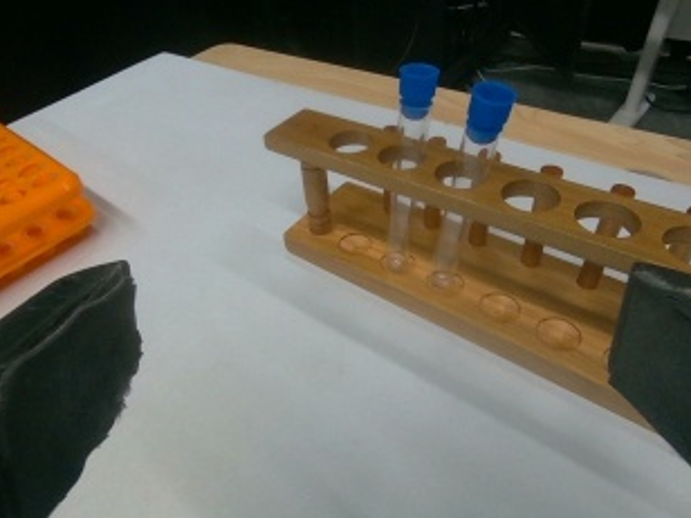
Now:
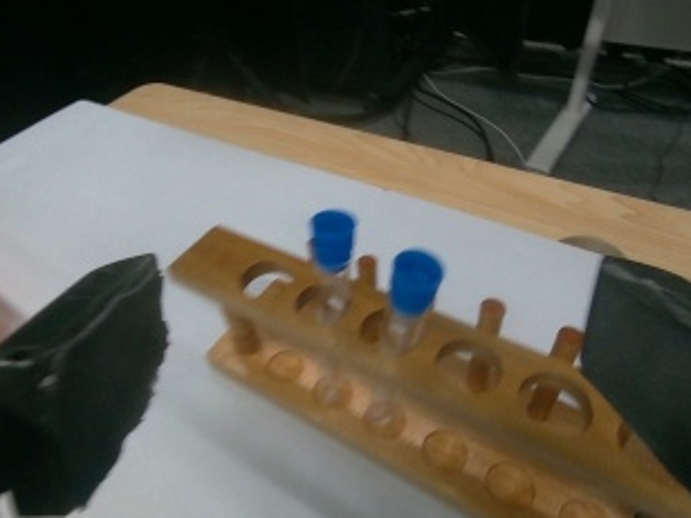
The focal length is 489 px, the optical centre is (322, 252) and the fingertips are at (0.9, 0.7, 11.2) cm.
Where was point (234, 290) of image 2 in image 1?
[323, 147]
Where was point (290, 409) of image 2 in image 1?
[358, 281]
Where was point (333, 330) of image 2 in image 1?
[410, 173]
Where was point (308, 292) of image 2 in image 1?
[388, 150]
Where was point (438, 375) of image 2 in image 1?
[504, 203]
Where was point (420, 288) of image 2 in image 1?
[496, 102]
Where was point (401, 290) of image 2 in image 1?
[479, 105]
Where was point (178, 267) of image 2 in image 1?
[272, 135]
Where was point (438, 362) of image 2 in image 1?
[504, 196]
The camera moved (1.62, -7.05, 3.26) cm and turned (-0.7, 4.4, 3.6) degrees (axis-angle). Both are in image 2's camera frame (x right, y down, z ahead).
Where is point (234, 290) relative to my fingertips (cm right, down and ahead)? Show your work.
Match in image 1: (323, 147)
Lens distortion: small
Without the rotation = (323, 147) rotated by (0.7, -4.4, -3.6) degrees = (279, 142)
Disparity in y = 142 - 290 = -148 px
Pixels from centre = 142 - 252 = -110 px
Depth = (focal length * move down - pixels from centre * move ahead) / disparity = (489 * (-7.05) - (-110) * 3.26) / (-148) = (-3447.45 - (-358.6)) / (-148) = -3088.85 / (-148) = 20.9 cm
Right of the camera = (x - centre x) * depth / focal length = (234 - 322) * 20.9 / 489 = -3.8 cm
Down from the camera = (y - centre y) * depth / focal length = (290 - 252) * 20.9 / 489 = 1.6 cm
Offset = (right, down, depth) - fingertips = (-3.8, 1.6, 20.9) - (0.9, 0.7, 11.2) = (-4.7, 0.9, 9.7) cm
Between the fingers? no
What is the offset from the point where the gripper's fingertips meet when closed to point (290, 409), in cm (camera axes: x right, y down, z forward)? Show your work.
Match in image 1: (358, 281)
Lens distortion: small
Without the rotation = (358, 281) rotated by (0.7, -4.4, -3.6) degrees = (322, 274)
Disparity in y = 274 - 409 = -135 px
Pixels from centre = 274 - 252 = 22 px
Depth = (focal length * move down - pixels from centre * move ahead) / disparity = (489 * (-7.05) - 22 * 3.26) / (-135) = (-3447.45 - 71.72) / (-135) = -3519.17 / (-135) = 26.1 cm
Right of the camera = (x - centre x) * depth / focal length = (290 - 322) * 26.1 / 489 = -1.7 cm
Down from the camera = (y - centre y) * depth / focal length = (409 - 252) * 26.1 / 489 = 8.4 cm
Offset = (right, down, depth) - fingertips = (-1.7, 8.4, 26.1) - (0.9, 0.7, 11.2) = (-2.6, 7.7, 14.9) cm
Between the fingers? no
